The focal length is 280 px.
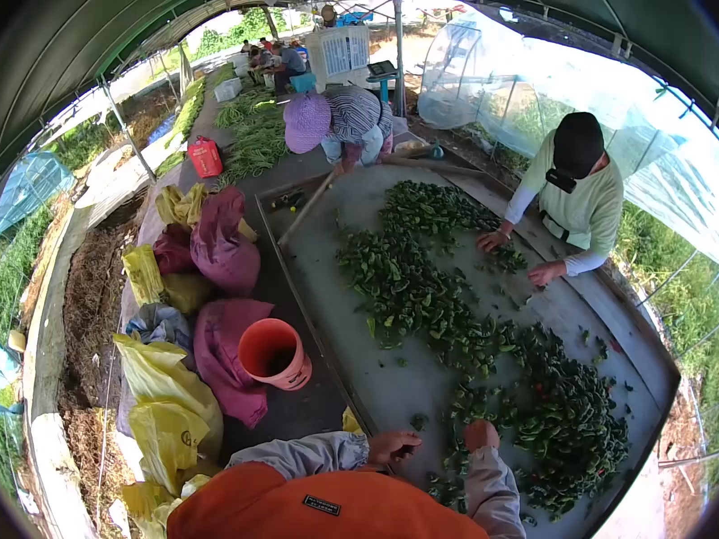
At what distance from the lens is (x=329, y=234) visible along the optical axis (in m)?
1.13

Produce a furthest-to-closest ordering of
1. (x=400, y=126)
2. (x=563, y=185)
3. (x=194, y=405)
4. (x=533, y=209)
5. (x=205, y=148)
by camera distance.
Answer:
1. (x=400, y=126)
2. (x=205, y=148)
3. (x=533, y=209)
4. (x=194, y=405)
5. (x=563, y=185)

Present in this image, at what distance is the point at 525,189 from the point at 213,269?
1.71 metres

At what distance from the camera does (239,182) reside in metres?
2.47

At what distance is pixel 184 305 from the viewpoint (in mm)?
1460

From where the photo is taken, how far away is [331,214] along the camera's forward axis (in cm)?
121.5

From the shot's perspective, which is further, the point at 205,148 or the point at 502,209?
the point at 205,148

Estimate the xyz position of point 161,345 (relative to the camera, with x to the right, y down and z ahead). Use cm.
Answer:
(-77.4, 30.0, 84.4)

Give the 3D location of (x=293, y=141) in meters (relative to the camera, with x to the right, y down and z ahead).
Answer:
(-0.343, -0.669, 1.302)

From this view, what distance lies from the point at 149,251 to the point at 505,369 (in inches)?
77.65

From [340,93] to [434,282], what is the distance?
3.597 ft

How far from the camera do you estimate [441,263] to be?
100.3 centimetres

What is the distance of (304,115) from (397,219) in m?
0.68

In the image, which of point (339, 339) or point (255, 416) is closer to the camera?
point (339, 339)

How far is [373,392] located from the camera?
2.353 feet

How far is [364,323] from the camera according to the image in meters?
0.85

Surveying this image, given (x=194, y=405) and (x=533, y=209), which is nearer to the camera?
(x=194, y=405)

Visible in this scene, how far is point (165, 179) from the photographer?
9.415ft

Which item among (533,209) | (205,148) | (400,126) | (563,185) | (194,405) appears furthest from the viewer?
(400,126)

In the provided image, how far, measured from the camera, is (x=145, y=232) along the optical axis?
8.014 feet

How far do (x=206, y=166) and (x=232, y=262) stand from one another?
5.618ft

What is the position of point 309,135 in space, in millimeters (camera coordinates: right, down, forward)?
(-249, -670, 1251)

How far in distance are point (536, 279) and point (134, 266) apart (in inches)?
88.56
